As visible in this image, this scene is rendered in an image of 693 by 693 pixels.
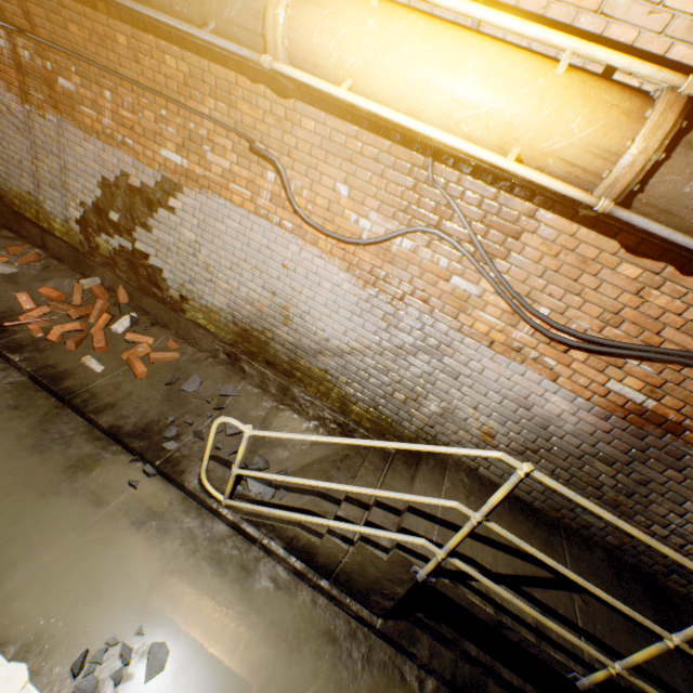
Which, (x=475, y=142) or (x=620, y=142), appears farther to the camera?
(x=475, y=142)

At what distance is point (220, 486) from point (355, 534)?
4.70 feet

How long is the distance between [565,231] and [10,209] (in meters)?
7.19

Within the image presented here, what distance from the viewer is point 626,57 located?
1.46 metres

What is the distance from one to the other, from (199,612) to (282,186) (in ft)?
12.3

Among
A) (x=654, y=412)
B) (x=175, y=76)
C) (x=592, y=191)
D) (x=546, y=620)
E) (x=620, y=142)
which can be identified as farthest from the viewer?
(x=175, y=76)

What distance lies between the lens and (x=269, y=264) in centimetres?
383

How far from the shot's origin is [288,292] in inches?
152

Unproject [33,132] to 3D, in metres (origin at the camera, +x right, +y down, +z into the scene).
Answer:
(-4.06, -2.77, 4.49)

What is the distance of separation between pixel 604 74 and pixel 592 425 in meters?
2.64

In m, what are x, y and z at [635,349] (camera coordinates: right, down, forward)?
(2.23, 0.02, 2.68)

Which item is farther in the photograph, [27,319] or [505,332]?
[27,319]

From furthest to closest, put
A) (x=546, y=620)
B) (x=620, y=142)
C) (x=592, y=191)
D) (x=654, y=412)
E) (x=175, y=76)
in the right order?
(x=175, y=76) > (x=654, y=412) > (x=546, y=620) > (x=592, y=191) > (x=620, y=142)

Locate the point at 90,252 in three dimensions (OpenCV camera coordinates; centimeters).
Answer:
(-356, -130, 482)

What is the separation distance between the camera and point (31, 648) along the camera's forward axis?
7.35ft

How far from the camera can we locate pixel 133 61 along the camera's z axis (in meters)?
3.47

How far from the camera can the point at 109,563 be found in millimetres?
2744

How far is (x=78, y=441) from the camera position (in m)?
3.44

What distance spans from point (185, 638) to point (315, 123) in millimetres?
4185

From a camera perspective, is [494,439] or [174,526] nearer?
[174,526]

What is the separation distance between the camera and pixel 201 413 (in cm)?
402

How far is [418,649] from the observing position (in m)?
2.94

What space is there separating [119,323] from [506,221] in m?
4.55
